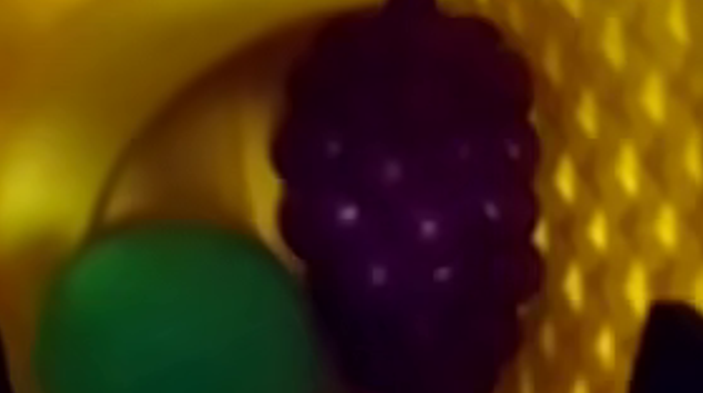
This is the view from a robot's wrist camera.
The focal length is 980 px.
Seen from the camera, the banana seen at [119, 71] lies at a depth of twenty-two centimetres.
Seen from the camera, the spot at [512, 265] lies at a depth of twenty-two centimetres.
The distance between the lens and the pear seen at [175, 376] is nineteen centimetres.
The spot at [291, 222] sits twenty-three centimetres from the camera.
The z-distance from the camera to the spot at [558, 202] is twenty-four centimetres.
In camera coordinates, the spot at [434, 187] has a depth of twenty-one centimetres.
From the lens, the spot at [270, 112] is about twenty-four centimetres away.
